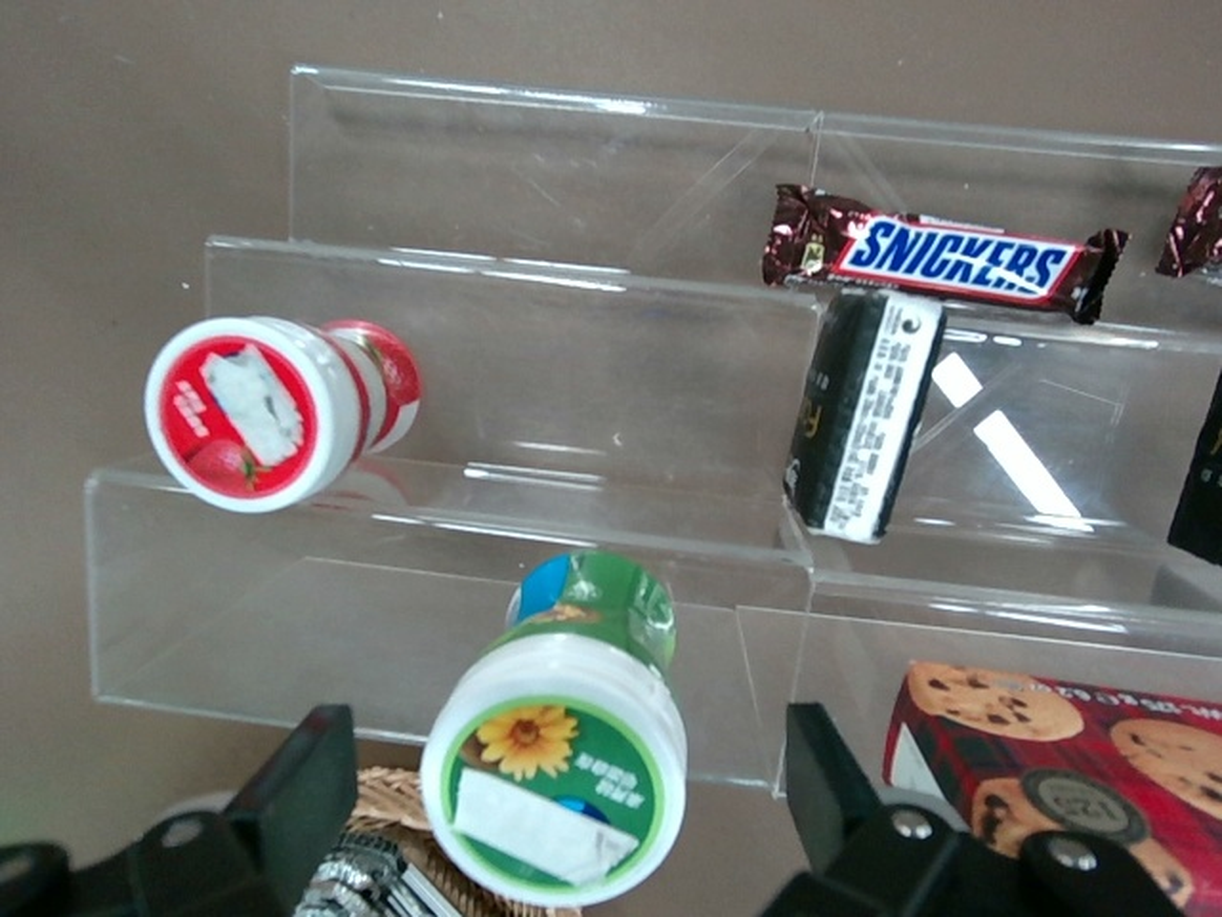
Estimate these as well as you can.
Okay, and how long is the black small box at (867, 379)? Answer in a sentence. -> Tip to tip, the black small box at (867, 379) measures about 7.5 cm.
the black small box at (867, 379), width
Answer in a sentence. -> The black small box at (867, 379) is approximately 3.7 cm in width.
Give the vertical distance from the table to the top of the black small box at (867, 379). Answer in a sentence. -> Measured up from the table, the highest point of the black small box at (867, 379) is at 14.2 cm.
